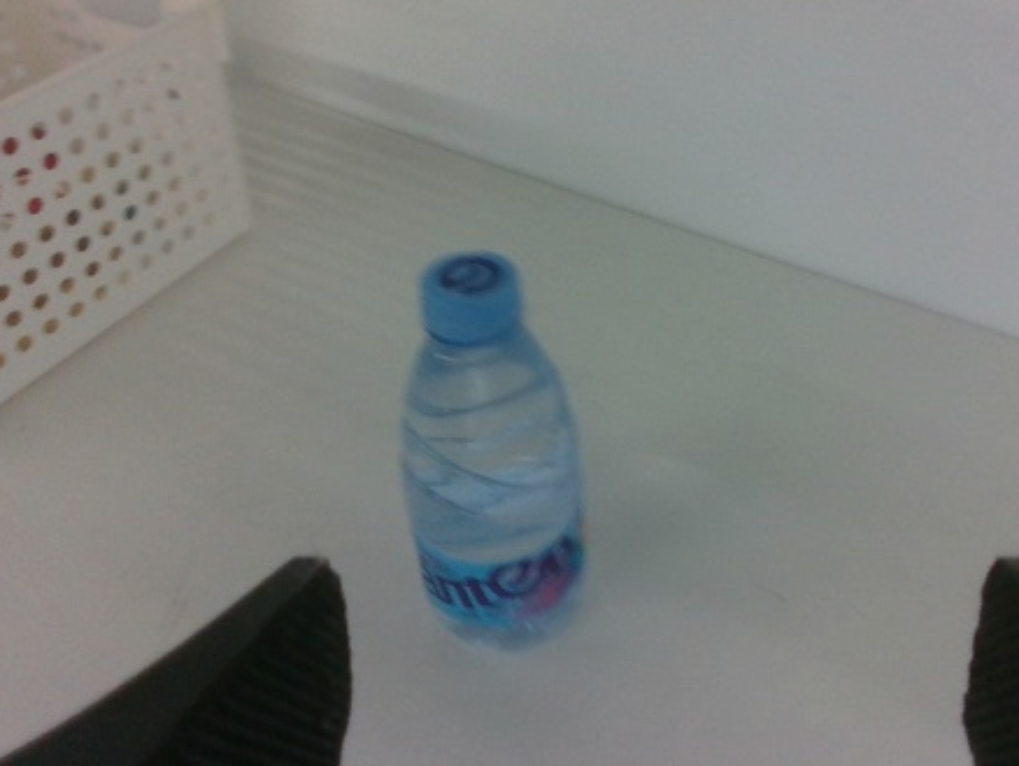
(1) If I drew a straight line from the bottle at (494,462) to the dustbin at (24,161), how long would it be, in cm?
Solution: 29.7 cm
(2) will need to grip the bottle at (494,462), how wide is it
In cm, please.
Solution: 6.1 cm
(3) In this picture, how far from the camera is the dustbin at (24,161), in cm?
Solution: 48.6 cm
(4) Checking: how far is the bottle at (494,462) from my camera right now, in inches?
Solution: 13.6 in
